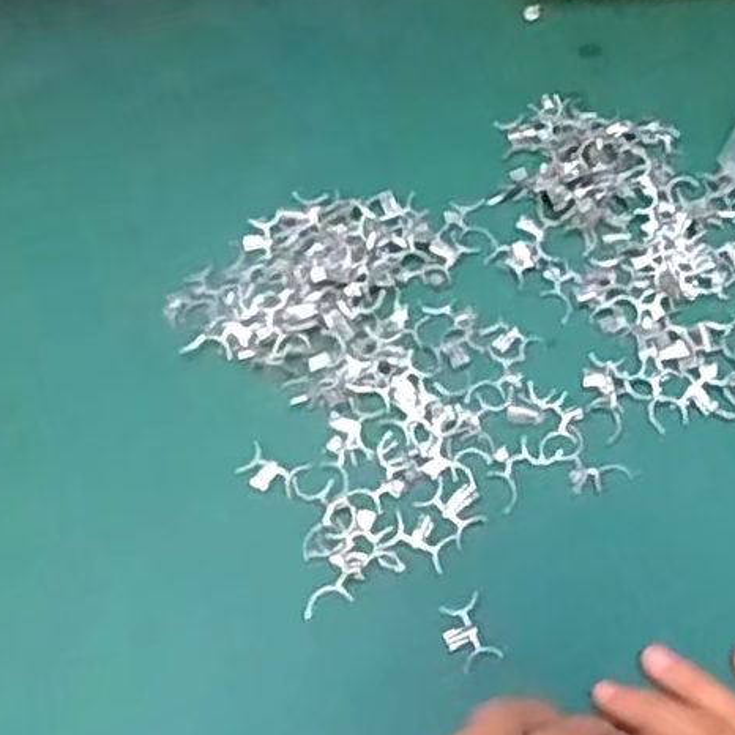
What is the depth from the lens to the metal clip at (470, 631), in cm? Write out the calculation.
Edges: (472, 594), (500, 658)
Actual size across the view ≈ 2.6 cm
Apparent size = √((500 - 472)² + (658 - 594)²) = 70 px
Focal length ≈ 1080 px
Depth = focal length × actual size / apparent size = 1080 × 2.6 / 70 = 40.1 cm
